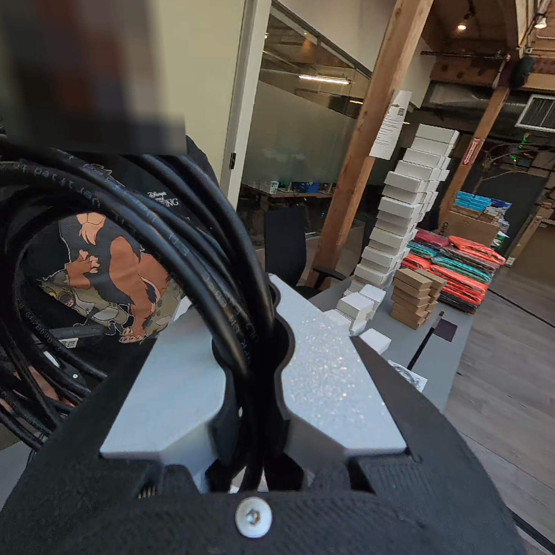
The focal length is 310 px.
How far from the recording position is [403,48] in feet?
7.19

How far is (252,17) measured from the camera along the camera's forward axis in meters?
2.73

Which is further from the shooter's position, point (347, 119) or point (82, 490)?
point (347, 119)

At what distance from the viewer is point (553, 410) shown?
258.3 centimetres

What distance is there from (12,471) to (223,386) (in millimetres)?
858

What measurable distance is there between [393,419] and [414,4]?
278.2 centimetres

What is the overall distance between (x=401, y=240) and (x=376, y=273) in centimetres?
20.3

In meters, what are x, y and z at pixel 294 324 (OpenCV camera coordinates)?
(0.005, 0.016, 0.099)

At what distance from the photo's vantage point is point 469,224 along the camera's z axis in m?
3.99

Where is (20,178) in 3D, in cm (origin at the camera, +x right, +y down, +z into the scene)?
(-7.7, -2.9, 9.0)

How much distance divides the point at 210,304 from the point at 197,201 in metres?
0.03

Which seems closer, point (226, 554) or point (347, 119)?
point (226, 554)

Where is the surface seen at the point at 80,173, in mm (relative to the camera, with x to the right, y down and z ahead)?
(-57, -29, 88)

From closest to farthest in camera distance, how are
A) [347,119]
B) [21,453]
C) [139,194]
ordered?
[139,194] → [21,453] → [347,119]

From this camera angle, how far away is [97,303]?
660 millimetres

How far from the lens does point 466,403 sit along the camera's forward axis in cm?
239.0

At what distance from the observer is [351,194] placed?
2.57 m

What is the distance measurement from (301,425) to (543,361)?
4.37 m

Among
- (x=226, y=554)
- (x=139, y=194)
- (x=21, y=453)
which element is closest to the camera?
(x=226, y=554)

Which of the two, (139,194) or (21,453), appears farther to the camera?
(21,453)

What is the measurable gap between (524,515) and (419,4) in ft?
9.90

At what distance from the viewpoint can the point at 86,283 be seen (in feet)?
2.08

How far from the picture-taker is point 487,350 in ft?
10.68
